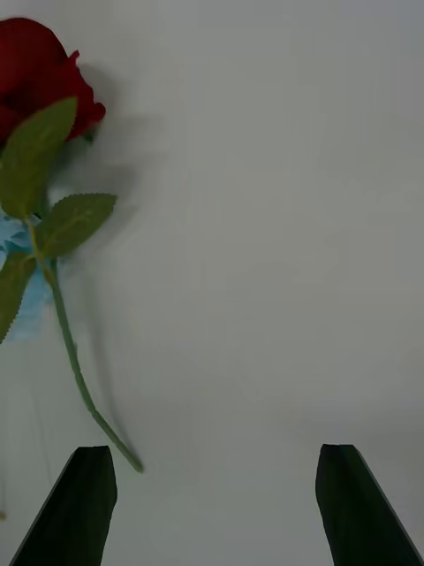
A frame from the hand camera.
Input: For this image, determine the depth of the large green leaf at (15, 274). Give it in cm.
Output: 21.1 centimeters
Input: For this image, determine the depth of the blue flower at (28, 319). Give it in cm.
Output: 26.3 centimeters
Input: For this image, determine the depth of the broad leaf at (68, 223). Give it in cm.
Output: 21.3 centimeters
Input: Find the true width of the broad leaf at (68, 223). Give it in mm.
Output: 29 millimeters
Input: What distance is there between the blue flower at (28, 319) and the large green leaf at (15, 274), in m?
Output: 0.064 meters
